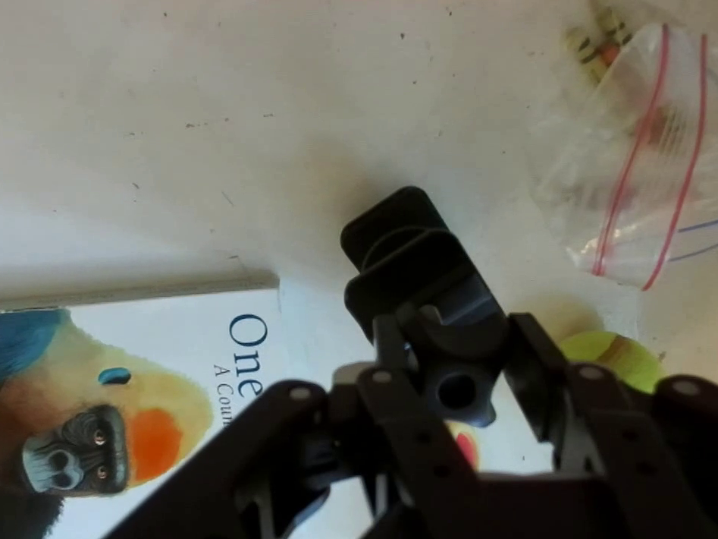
The image puts point (189, 419) at a depth of 28.2 centimeters.
In this image, point (528, 149) is behind point (659, 220) by roughly 8.0 centimeters.
In this image, the depth of point (191, 468) is roughly 9.5 centimeters.
The depth of point (453, 116) is 25.9 centimeters.
The image puts point (317, 228) at a depth of 26.9 centimeters.
Point (453, 116) and point (60, 128) are 17.4 centimeters apart.
The estimated depth of point (60, 128) from the camera is 24.2 centimeters.
